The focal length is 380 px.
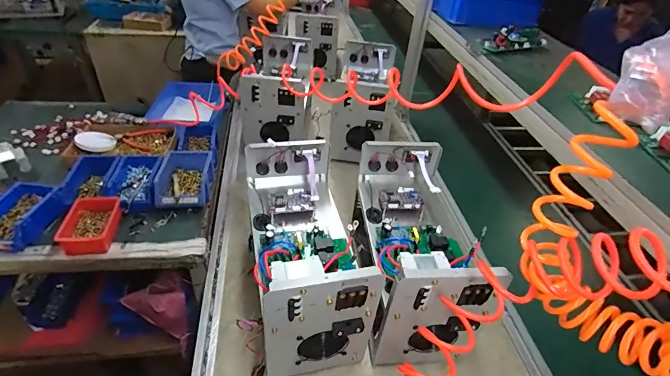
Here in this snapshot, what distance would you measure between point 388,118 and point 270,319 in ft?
2.426

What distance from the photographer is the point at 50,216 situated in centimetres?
87.5

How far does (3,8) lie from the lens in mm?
1917

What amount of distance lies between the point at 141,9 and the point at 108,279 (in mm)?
1689

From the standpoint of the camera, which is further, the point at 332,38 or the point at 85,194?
the point at 332,38

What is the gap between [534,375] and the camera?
744 millimetres

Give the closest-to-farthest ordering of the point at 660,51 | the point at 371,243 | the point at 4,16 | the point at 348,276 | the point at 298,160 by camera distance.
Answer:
the point at 660,51, the point at 348,276, the point at 371,243, the point at 298,160, the point at 4,16

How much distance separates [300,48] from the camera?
1312 millimetres

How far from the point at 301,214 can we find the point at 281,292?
0.266 metres

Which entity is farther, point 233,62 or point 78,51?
point 78,51

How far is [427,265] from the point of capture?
0.589m

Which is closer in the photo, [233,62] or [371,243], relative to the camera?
[371,243]

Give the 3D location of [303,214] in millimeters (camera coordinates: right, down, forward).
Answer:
(-64, 55, 773)

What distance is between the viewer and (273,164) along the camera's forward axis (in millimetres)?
814

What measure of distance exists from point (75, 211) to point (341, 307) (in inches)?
27.56

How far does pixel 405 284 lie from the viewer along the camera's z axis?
0.553m

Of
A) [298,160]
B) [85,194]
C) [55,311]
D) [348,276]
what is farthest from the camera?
[55,311]

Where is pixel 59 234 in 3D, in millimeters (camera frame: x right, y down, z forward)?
(-591, 100, 809)

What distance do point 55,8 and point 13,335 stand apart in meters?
1.760

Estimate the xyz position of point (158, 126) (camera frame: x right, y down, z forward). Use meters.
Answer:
(-0.545, -0.189, 1.164)

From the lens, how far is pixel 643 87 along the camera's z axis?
39.2 centimetres

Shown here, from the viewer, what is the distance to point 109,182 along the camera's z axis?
0.933 m

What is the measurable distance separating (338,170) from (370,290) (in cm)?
66.8
